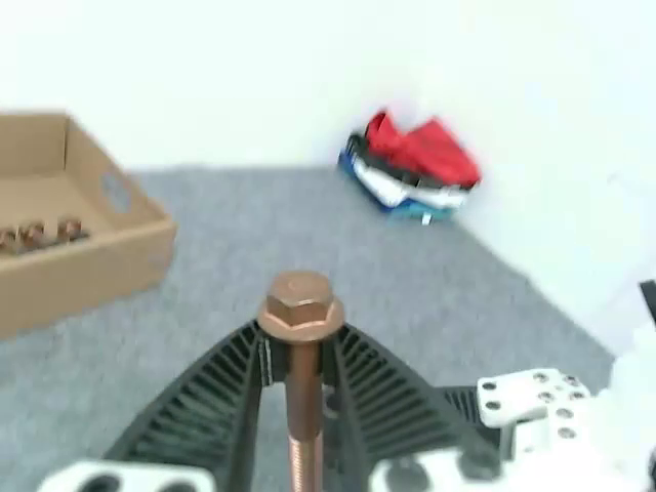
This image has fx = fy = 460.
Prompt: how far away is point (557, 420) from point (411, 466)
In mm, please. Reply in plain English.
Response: In the real scene, point (411, 466) and point (557, 420) are separated by 106 mm, point to point.

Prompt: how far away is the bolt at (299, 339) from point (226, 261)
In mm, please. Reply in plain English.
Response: In the real scene, point (226, 261) and the bolt at (299, 339) are separated by 379 mm, point to point.

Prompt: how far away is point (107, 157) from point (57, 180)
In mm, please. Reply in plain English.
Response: In the real scene, point (57, 180) and point (107, 157) are separated by 84 mm, point to point.

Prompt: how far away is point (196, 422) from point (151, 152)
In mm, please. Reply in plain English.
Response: In the real scene, point (151, 152) and point (196, 422) are separated by 525 mm, point to point.

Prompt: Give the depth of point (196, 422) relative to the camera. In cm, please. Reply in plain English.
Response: In camera coordinates, point (196, 422) has a depth of 8.7 cm.

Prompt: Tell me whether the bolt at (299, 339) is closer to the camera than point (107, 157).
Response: yes

